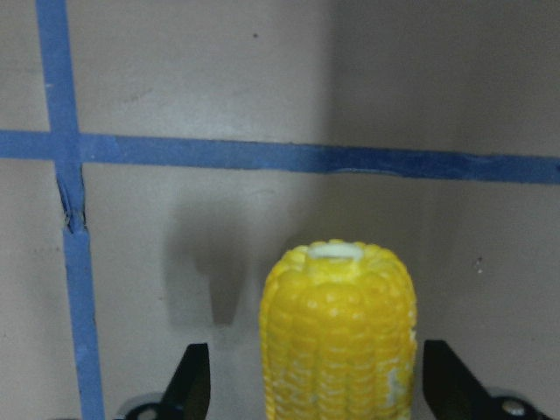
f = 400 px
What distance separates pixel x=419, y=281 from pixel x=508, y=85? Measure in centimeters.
Looks like 7.6 centimeters.
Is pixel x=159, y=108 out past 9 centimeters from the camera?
Yep.
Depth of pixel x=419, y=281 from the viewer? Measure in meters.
Roughly 0.157 meters.
